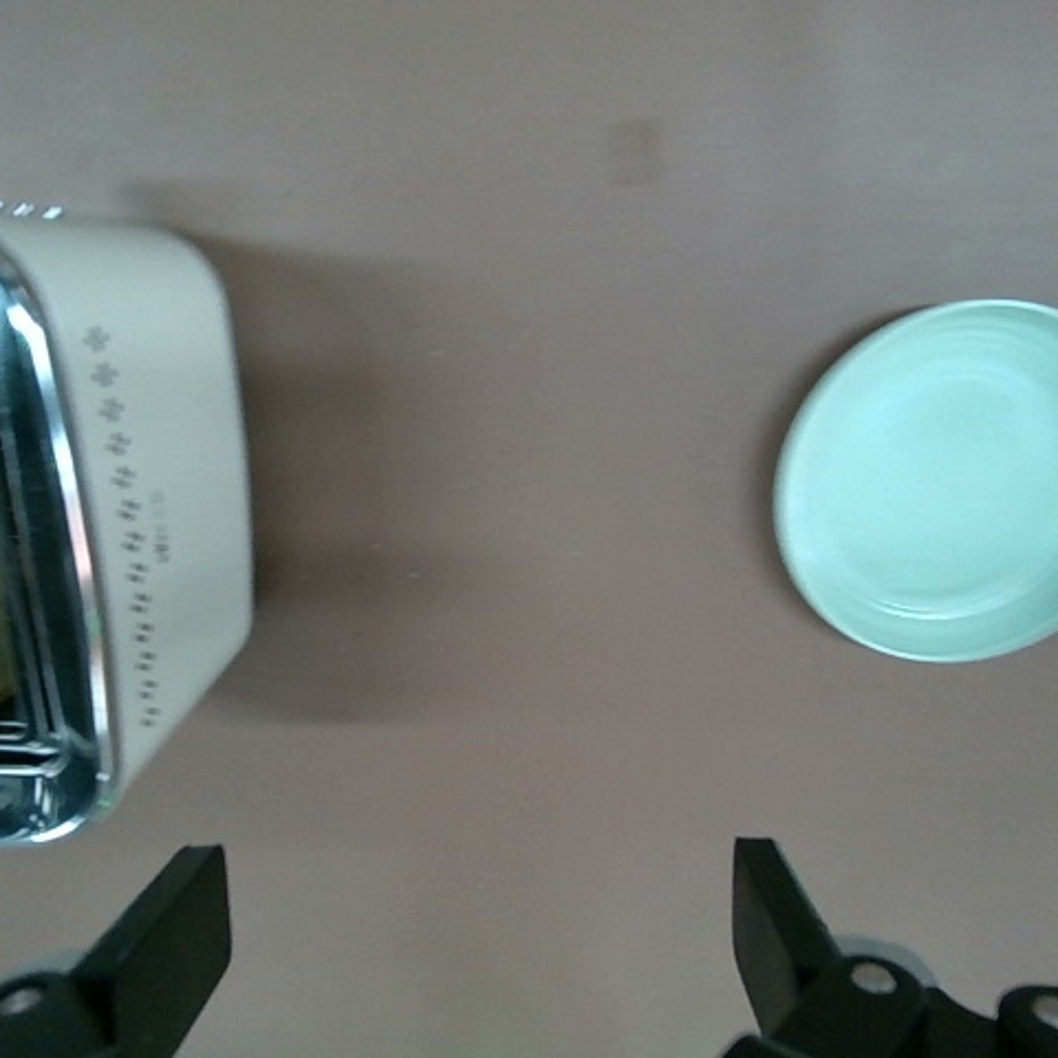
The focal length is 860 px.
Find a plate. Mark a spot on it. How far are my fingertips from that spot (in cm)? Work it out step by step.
Where the fingertips would meet: at (486, 861), depth ≈ 16.4 cm
Plate: at (970, 463), depth ≈ 46.5 cm
Forward = object depth - fingertip depth = 46.5 - 16.4 = 30.1 cm
Right of the fingertips ≈ 24.6 cm
Down from the fingertips ≈ -10.3 cm
Total distance = √(forward² + right² + down²) = √(30.1² + 24.6² + (-10.3)²) = 40.2 cm
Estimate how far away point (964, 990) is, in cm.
58.2
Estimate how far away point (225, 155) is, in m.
0.43
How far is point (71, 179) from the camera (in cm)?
43.5
